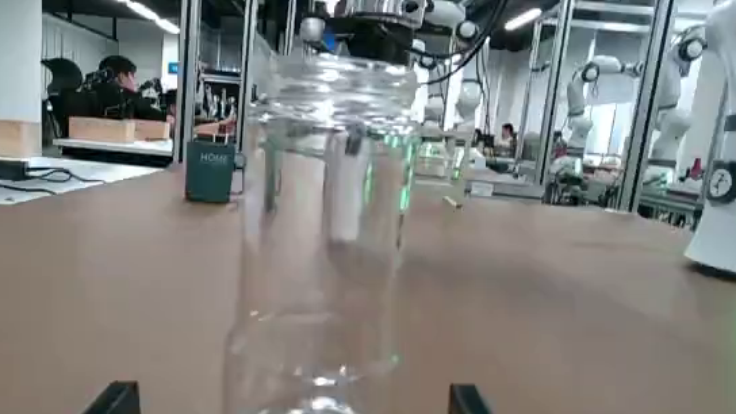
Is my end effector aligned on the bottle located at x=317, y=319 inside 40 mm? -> Yep
